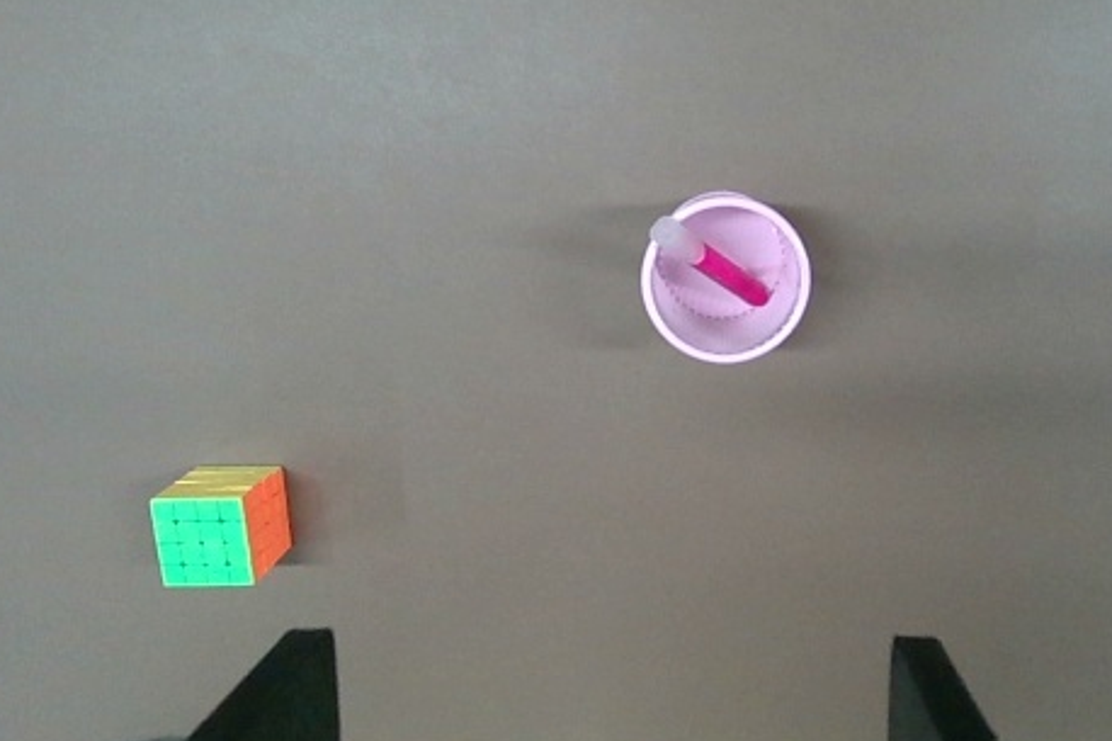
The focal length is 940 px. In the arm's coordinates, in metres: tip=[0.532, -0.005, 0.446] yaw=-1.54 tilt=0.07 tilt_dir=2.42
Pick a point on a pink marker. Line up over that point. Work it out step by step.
Pink marker: at (678, 241)
Going straight down, the gripper lands at: (690, 335)
Offset right in the picture ~ -0.001 m
Offset up in the picture ~ 0.064 m
Picture right, in the arm's axes = (cos(yaw), sin(yaw)) = (cos(-1.54), sin(-1.54)) = (0.031, -1.000)
Picture up, in the arm's axes = (-sin(yaw), cos(yaw)) = (1.000, 0.031)
Move = offset right * picture right + offset up * picture up = -0.001 * (0.031, -1.000) + 0.064 * (1.000, 0.031) = (0.064, 0.003) m
Goal = tip + move = (0.532, -0.005) + (0.064, 0.003) = (0.596, -0.002) m
Length of the move = sqrt(0.064**2 + 0.003**2) = 0.064 m
Lined up already (within 0.02 m)? 0.064 >= 0.02, so no
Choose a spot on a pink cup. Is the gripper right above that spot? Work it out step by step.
Pink cup: at (770, 258)
Going straight down, the gripper lands at: (690, 335)
Offset right in the picture ~ 0.052 m
Offset up in the picture ~ 0.048 m
Picture right, in the arm's axes = (cos(yaw), sin(yaw)) = (cos(-1.54), sin(-1.54)) = (0.031, -1.000)
Picture up, in the arm's axes = (-sin(yaw), cos(yaw)) = (1.000, 0.031)
Move = offset right * picture right + offset up * picture up = 0.052 * (0.031, -1.000) + 0.048 * (1.000, 0.031) = (0.050, -0.051) m
Goal = tip + move = (0.532, -0.005) + (0.050, -0.051) = (0.582, -0.056) m
Length of the move = sqrt(0.050**2 + (-0.051)**2) = 0.071 m
Lined up (within 0.02 m)? 0.071 >= 0.02, so no
